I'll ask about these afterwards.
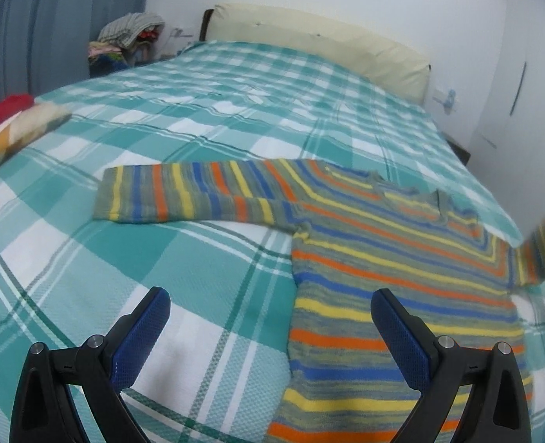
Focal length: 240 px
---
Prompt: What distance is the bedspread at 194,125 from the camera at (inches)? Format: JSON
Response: {"value_in": 16.1}

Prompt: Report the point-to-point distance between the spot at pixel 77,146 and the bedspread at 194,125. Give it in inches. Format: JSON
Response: {"value_in": 8.8}

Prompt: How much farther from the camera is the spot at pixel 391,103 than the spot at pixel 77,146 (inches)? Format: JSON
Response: {"value_in": 34.0}

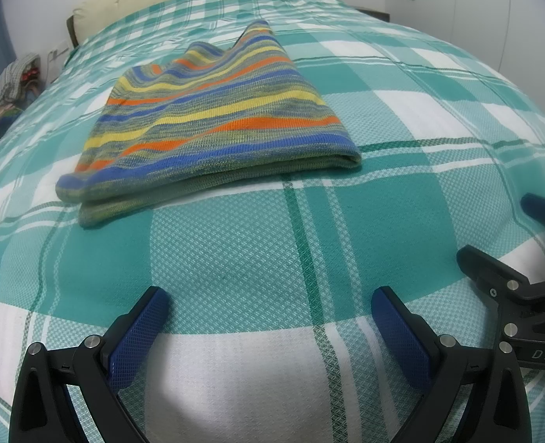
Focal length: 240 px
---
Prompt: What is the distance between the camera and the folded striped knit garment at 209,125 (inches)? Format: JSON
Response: {"value_in": 5.7}

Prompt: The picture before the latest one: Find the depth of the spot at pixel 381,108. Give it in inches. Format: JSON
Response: {"value_in": 42.7}

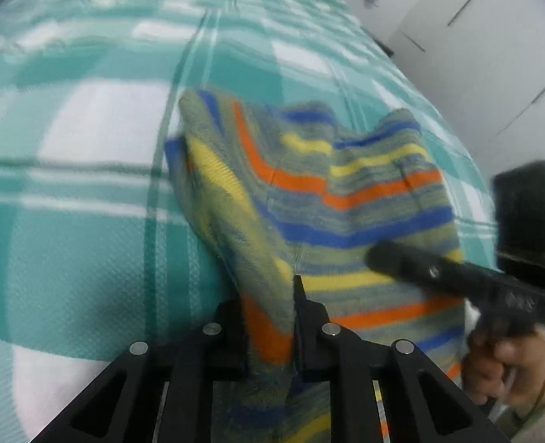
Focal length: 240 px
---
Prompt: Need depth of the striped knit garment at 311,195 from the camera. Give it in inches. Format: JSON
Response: {"value_in": 5.2}

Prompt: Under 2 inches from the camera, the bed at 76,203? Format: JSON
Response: {"value": false}

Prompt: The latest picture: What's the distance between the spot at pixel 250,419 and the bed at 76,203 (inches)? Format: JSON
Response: {"value_in": 4.9}

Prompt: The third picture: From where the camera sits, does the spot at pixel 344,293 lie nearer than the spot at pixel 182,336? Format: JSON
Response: {"value": false}

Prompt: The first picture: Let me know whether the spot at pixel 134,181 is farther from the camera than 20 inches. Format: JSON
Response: {"value": false}

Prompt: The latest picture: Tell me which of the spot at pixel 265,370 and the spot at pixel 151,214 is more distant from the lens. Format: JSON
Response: {"value": "spot at pixel 151,214"}

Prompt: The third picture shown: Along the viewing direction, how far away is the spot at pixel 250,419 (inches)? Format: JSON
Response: {"value_in": 3.0}

